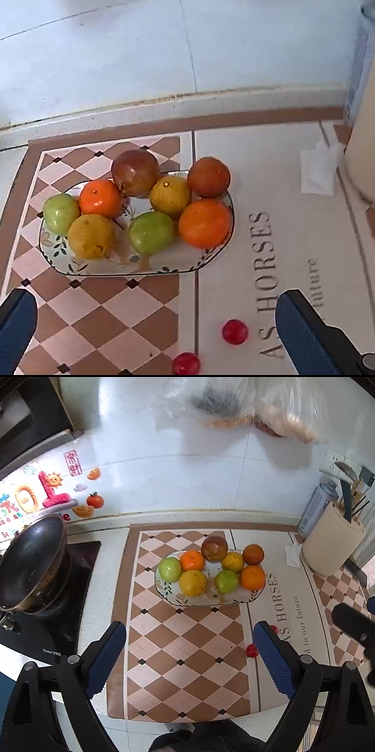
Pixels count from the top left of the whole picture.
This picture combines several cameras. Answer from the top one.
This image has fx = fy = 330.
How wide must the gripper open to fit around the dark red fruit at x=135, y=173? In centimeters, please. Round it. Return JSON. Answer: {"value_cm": 6}
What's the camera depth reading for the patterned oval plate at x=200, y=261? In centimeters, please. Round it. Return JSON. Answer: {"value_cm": 41}
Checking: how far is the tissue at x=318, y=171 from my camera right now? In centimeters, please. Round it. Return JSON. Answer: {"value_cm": 44}
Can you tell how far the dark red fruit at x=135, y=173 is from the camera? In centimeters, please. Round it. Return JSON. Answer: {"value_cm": 44}
